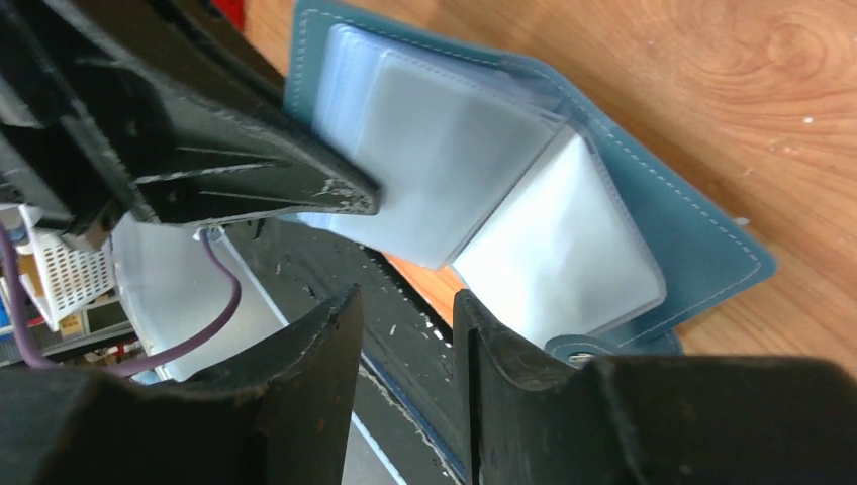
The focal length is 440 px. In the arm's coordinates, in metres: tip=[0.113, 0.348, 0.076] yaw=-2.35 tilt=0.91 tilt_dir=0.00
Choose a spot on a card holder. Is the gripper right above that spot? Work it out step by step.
Card holder: pixel (712, 260)
Going straight down, the gripper lands at: (472, 265)
Gap right in the picture ≈ 0.080 m
Gap up in the picture ≈ 0.019 m
Picture right, in the arm's axes = (cos(yaw), sin(yaw)) = (cos(-2.35), sin(-2.35)) = (-0.703, -0.711)
Picture up, in the arm's axes = (-sin(yaw), cos(yaw)) = (0.711, -0.703)
Move = gap right × picture right + gap up × picture up = 0.080 × (-0.703, -0.711) + 0.019 × (0.711, -0.703) = (-0.043, -0.070) m
Target = tip + move = (0.113, 0.348) + (-0.043, -0.070) = (0.070, 0.278) m
Distance to move = √((-0.043)² + (-0.070)²) = 0.082 m
Lined up (within 0.02 m)? 0.082 ≥ 0.02, so no
